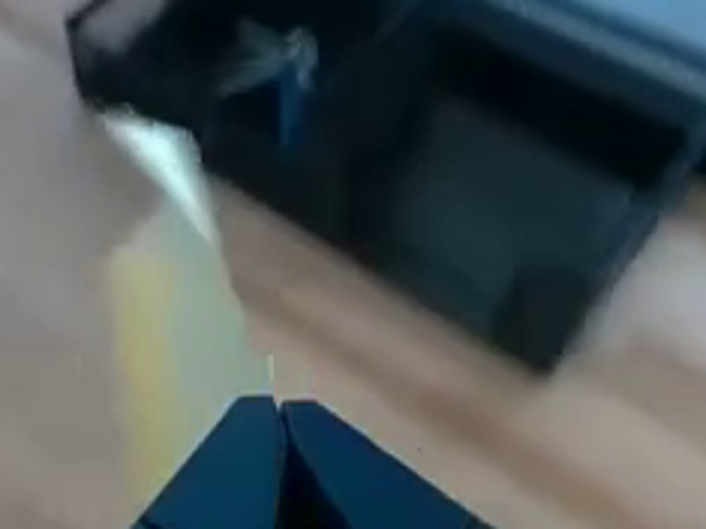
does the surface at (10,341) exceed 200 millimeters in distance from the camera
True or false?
True.

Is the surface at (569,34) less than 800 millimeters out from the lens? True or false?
True.

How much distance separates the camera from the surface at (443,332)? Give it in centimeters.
It's 32.2 centimeters away.

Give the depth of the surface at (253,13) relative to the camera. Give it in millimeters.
About 359 millimeters from the camera.

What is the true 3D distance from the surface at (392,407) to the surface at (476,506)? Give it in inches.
Estimated: 1.5 inches.

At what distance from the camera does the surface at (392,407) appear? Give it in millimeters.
Looks like 305 millimeters.

